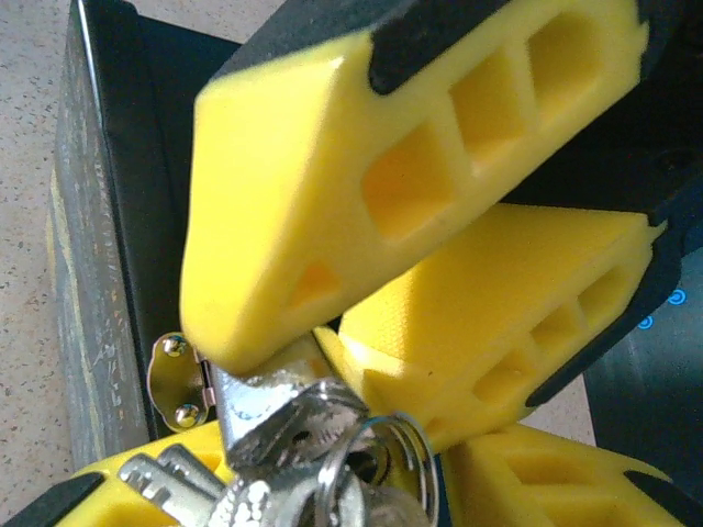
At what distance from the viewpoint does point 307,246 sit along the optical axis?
44 millimetres

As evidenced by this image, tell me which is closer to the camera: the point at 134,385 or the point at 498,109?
the point at 498,109

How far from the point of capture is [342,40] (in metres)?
0.04

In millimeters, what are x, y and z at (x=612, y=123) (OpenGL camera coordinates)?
(49, 27, -81)

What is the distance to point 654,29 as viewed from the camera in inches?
2.10

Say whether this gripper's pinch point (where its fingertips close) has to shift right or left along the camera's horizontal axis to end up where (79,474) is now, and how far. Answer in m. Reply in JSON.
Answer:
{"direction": "left", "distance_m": 0.043}

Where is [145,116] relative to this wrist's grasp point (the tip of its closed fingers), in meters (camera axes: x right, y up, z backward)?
(-0.060, 0.077, -0.027)

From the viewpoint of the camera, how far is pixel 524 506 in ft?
0.18

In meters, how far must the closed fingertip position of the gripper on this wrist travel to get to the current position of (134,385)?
0.06

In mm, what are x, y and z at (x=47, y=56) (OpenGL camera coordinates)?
(-234, 162, -325)

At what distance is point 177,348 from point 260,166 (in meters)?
0.07

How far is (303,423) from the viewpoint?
46 millimetres

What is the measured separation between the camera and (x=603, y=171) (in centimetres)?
8.0

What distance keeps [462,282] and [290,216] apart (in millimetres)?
44

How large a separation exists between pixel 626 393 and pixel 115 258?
21.99 inches

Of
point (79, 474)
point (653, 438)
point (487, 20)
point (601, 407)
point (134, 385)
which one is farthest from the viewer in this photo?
point (601, 407)

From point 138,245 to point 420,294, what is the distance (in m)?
0.07

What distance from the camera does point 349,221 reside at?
0.147 ft

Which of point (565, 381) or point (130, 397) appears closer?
point (565, 381)

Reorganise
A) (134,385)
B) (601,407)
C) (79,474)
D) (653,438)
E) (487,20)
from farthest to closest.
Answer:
1. (601,407)
2. (653,438)
3. (134,385)
4. (79,474)
5. (487,20)

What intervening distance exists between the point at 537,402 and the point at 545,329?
1.4 centimetres

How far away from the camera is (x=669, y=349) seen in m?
0.47

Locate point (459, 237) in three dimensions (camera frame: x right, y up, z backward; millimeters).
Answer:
(21, 6, -85)

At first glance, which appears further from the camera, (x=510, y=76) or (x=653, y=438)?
(x=653, y=438)

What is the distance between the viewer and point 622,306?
78 mm

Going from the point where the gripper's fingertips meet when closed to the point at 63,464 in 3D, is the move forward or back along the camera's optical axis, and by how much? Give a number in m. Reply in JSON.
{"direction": "forward", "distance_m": 0.147}

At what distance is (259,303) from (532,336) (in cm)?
5.2
